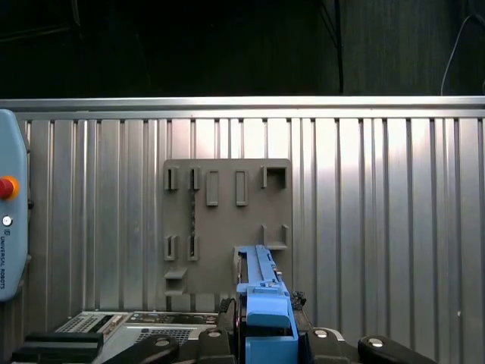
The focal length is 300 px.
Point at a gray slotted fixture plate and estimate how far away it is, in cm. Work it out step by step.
Position in the image: (243, 195)
Endpoints: (227, 159), (227, 291)
Size in pixels = 291 - 159 = 132 px
Real size ≈ 21.1 cm
Depth = focal length * real size / size in pixels = 300 * 21.1 / 132 = 48.0 cm
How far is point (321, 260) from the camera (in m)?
0.485
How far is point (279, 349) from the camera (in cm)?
11.6
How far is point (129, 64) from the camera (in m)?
1.291
